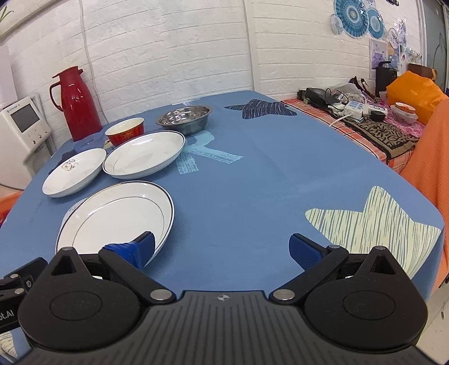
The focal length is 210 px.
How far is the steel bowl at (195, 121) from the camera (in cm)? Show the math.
Physical span ≈ 10.6 cm
Edges: (163, 127), (208, 115)
Span in the image = √((208 − 163)² + (127 − 115)²) = 47 px
Distance = focal length × physical span ÷ span in the image = 210 × 10.6 ÷ 47 = 47.4 cm
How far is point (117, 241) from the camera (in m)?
0.240
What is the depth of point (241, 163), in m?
0.361
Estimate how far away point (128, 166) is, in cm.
39.8
